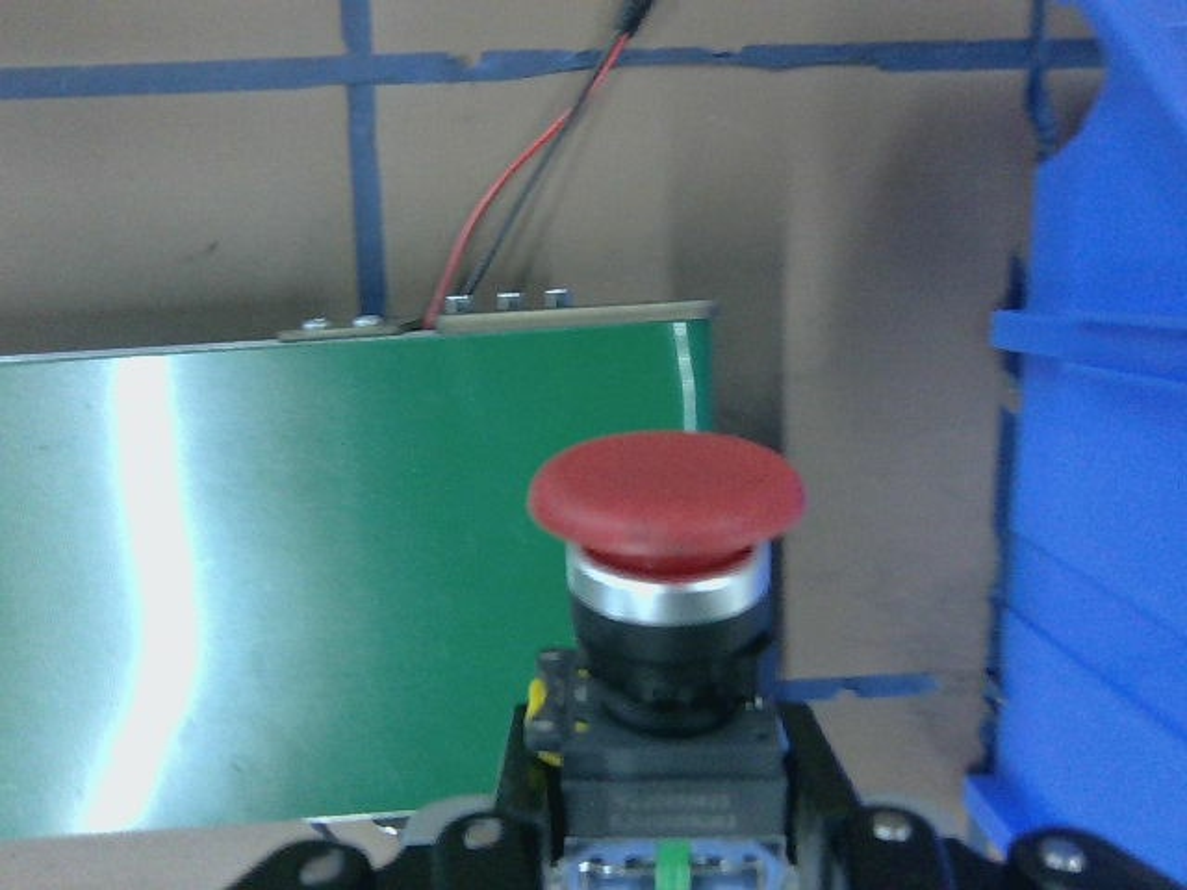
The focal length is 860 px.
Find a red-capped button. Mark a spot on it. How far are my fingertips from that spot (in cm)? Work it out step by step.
Where the fingertips would meet: at (660, 755), depth ~ 16.0 cm
Red-capped button: at (661, 505), depth ~ 12.8 cm
Ahead = object depth - fingertip depth = 12.8 - 16.0 = -3.2 cm
Right of the fingertips ~ -0.2 cm
Down from the fingertips ~ -4.9 cm
Total distance = sqrt(ahead**2 + right**2 + down**2) = sqrt((-3.2)**2 + (-0.2)**2 + (-4.9)**2) = 5.9 cm
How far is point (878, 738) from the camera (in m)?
0.355
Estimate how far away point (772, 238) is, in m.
0.314
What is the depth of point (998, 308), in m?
0.322
